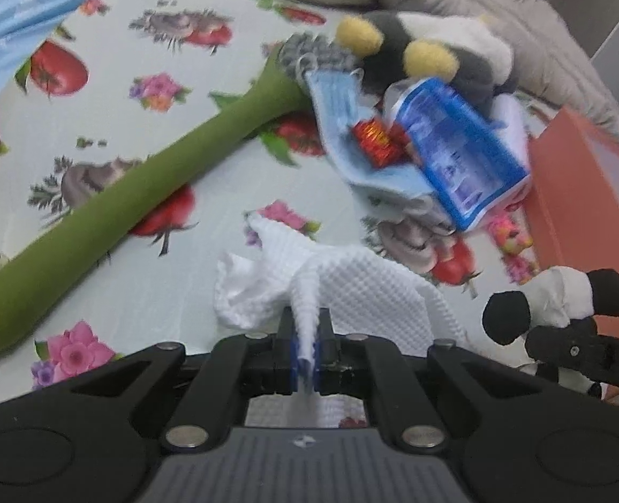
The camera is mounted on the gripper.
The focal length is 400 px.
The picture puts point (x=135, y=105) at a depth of 31 centimetres.
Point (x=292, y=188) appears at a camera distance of 33 centimetres.
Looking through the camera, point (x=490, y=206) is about 37 centimetres away.
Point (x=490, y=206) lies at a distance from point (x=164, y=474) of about 39 centimetres.
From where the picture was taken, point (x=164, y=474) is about 5 centimetres away.
